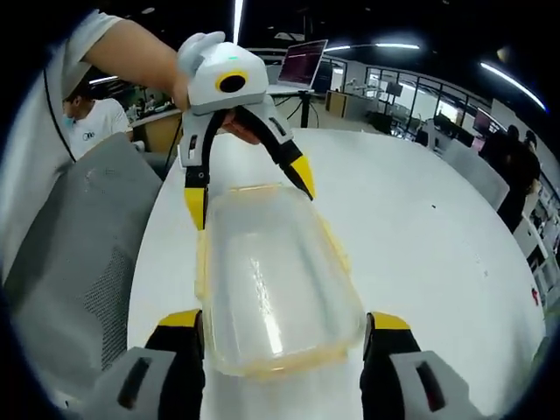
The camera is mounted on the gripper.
| the surface at (332,72) or the surface at (361,241) in front | the surface at (361,241) |
| range to the surface at (245,177) | 14.2 inches |
| the table at (437,228) depth value | 10.9 inches |
